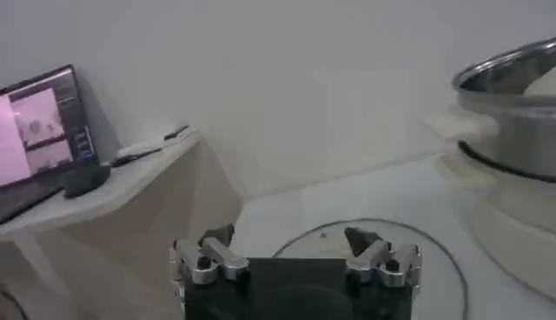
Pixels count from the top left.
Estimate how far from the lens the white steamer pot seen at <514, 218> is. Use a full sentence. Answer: The image puts the white steamer pot seen at <514, 218> at a depth of 11.5 in.
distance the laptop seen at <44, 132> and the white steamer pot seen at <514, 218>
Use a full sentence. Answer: distance from the laptop seen at <44, 132> to the white steamer pot seen at <514, 218> is roughly 36.5 in
